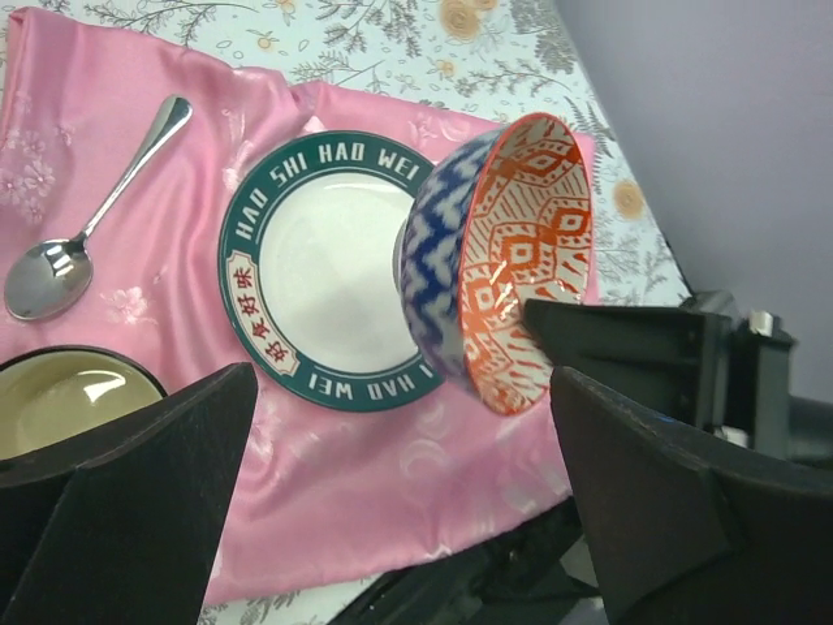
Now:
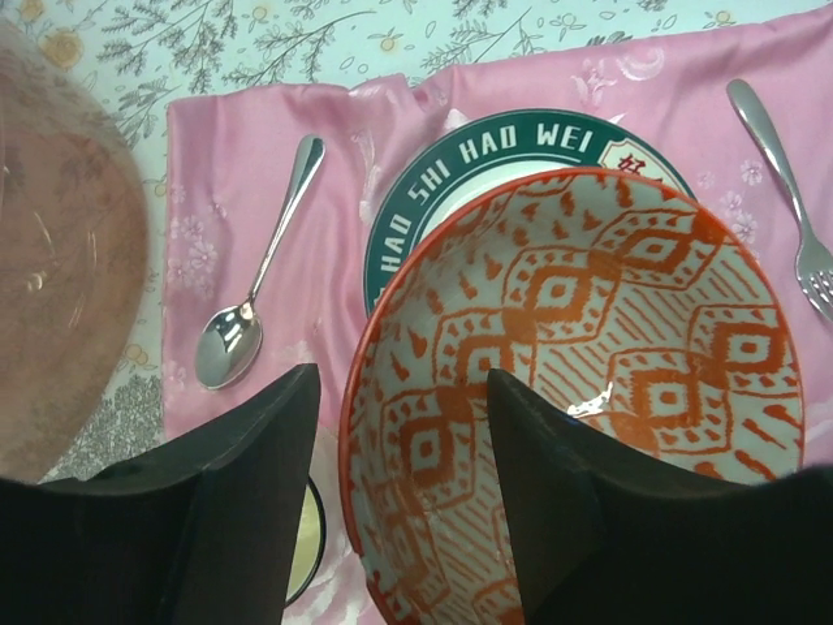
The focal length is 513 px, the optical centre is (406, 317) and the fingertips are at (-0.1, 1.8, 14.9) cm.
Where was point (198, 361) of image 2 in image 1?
[9, 288]
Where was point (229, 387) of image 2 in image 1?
[43, 322]
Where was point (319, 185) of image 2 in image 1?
[180, 143]
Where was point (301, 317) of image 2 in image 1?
[141, 263]
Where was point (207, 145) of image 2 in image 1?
[62, 66]
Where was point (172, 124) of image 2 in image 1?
[28, 30]
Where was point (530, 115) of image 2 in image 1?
[377, 139]
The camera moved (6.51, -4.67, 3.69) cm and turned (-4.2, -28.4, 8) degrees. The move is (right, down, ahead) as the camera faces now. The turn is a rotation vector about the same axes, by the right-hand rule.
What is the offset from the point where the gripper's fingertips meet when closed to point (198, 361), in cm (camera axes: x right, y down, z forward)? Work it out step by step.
In image 1: (9, 288)
Lens distortion: small
Corrected for the turn = (9, 288) rotated by (4.2, 28.4, -8) degrees = (318, 288)
Parallax in x = 318 - 198 = 120 px
Pixels from centre = 318 - 406 = -88 px
Depth = (focal length * move right - pixels from centre * move ahead) / parallax = (513 * 6.51 - (-88) * 3.69) / 120 = (3339.63 - (-324.72)) / 120 = 3664.35 / 120 = 30.5 cm
Right of the camera = (x - centre x) * depth / focal length = (198 - 406) * 30.5 / 513 = -12.4 cm
Down from the camera = (y - centre y) * depth / focal length = (361 - 317) * 30.5 / 513 = 2.6 cm
Offset = (right, down, depth) - fingertips = (-12.4, 2.6, 30.5) - (-0.1, 1.8, 14.9) = (-12.3, 0.8, 15.6) cm
Between the fingers? no
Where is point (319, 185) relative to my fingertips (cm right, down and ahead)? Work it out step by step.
In image 1: (180, 143)
Lens distortion: small
Corrected for the turn = (180, 143) rotated by (4.2, 28.4, -8) degrees = (422, 132)
Parallax in x = 422 - 319 = 103 px
Pixels from centre = 422 - 406 = 16 px
Depth = (focal length * move right - pixels from centre * move ahead) / parallax = (513 * 6.51 - 16 * 3.69) / 103 = (3339.63 - 59.04) / 103 = 3280.59 / 103 = 31.9 cm
Right of the camera = (x - centre x) * depth / focal length = (319 - 406) * 31.9 / 513 = -5.4 cm
Down from the camera = (y - centre y) * depth / focal length = (185 - 317) * 31.9 / 513 = -8.2 cm
Offset = (right, down, depth) - fingertips = (-5.4, -8.2, 31.9) - (-0.1, 1.8, 14.9) = (-5.3, -10.0, 17.0) cm
Between the fingers? no
